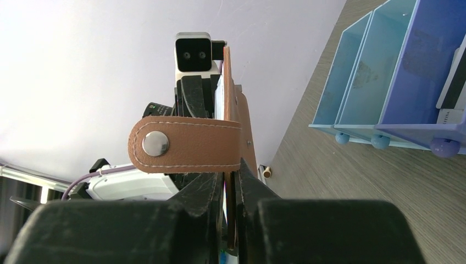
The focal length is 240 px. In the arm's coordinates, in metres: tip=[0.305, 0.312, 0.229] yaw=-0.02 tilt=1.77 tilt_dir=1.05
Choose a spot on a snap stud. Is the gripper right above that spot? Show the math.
Snap stud: pixel (155, 144)
Going straight down, the gripper lands: right of the picture
Offset right in the picture ≈ 0.024 m, after correcting for the viewing angle (in raw pixels, the point is left of the landing spot)
Offset up in the picture ≈ -0.062 m
Picture right, in the arm's axes = (cos(yaw), sin(yaw)) = (cos(-0.02), sin(-0.02)) = (1.000, -0.020)
Picture up, in the arm's axes = (-sin(yaw), cos(yaw)) = (0.020, 1.000)
Move = offset right · picture right + offset up · picture up = 0.024 · (1.000, -0.020) + (-0.062) · (0.020, 1.000) = (0.023, -0.062) m
Goal = tip + move = (0.305, 0.312) + (0.023, -0.062) = (0.328, 0.250) m
Distance to move = √(0.023² + (-0.062)²) = 0.066 m
Lined up (within 0.02 m)? 0.066 ≥ 0.02, so no
